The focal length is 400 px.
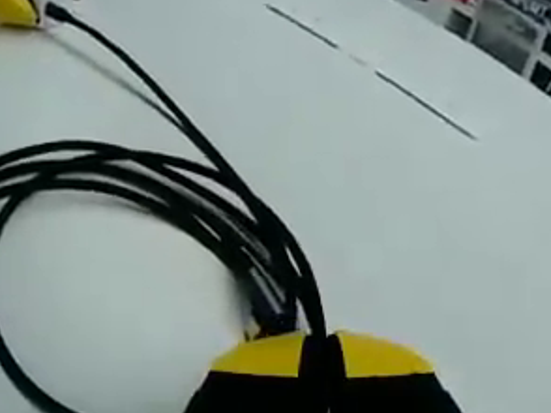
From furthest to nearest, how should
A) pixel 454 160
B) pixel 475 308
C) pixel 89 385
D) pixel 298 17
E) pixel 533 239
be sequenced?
pixel 298 17 > pixel 454 160 > pixel 533 239 > pixel 475 308 > pixel 89 385

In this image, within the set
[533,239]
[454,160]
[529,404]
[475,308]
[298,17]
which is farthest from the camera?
[298,17]

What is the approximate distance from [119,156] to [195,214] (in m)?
0.044

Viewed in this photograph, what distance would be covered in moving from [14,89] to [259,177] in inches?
6.19

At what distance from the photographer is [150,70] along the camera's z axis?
250 millimetres

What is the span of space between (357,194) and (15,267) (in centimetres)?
17.6

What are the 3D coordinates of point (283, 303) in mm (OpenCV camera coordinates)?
(3, 37, 150)

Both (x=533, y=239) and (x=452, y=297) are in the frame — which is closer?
(x=452, y=297)

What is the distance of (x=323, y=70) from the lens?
1.134ft

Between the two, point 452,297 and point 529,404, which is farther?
point 452,297

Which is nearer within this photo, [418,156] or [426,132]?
[418,156]

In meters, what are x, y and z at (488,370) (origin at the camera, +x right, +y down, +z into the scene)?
(0.094, 0.078, 0.150)

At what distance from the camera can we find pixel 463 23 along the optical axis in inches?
79.87

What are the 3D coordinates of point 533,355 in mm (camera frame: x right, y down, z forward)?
(129, 82, 162)

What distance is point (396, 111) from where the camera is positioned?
1.080ft

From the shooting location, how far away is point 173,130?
0.690 ft

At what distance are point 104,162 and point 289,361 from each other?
0.120 meters

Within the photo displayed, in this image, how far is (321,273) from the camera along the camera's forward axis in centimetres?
17.0

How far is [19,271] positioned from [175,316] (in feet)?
0.200

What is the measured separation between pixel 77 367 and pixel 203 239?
0.074 m

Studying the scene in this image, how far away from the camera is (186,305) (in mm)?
139

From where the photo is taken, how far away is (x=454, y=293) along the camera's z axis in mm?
183

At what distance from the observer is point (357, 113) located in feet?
0.977
